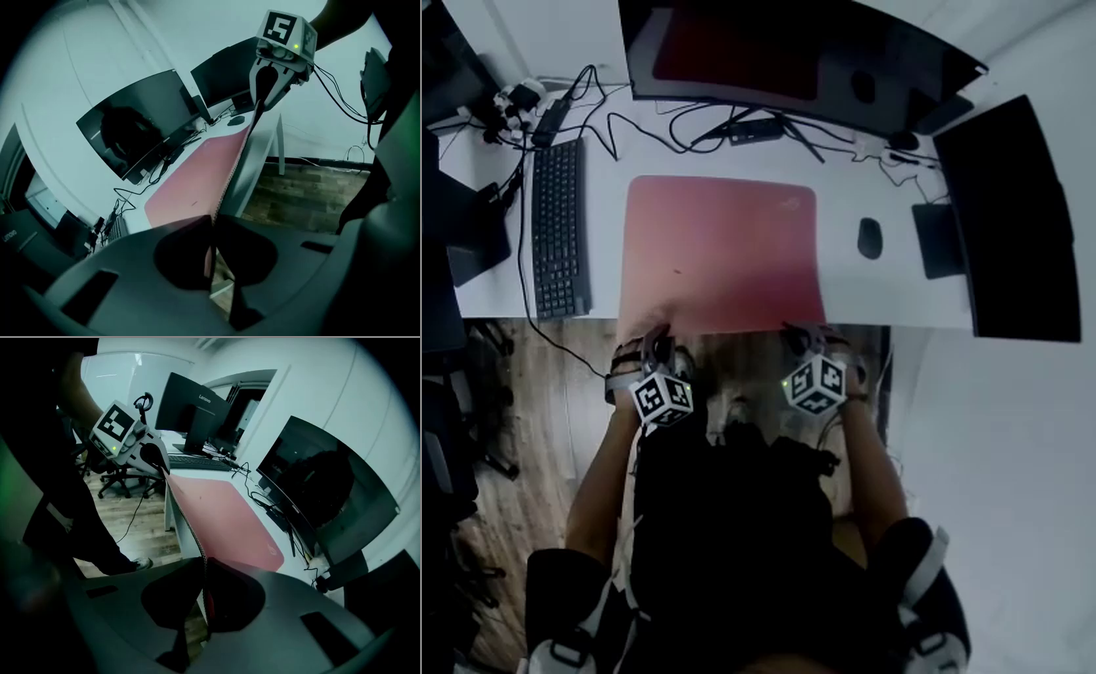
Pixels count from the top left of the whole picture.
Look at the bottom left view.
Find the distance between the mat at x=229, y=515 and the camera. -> 33.5 centimetres
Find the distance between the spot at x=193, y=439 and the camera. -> 59.4 centimetres
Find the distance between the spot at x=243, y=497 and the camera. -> 47.3 centimetres
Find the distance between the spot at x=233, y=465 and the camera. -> 71.5 centimetres
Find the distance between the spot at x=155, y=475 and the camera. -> 21.0 centimetres
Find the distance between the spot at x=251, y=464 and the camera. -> 78.6 centimetres
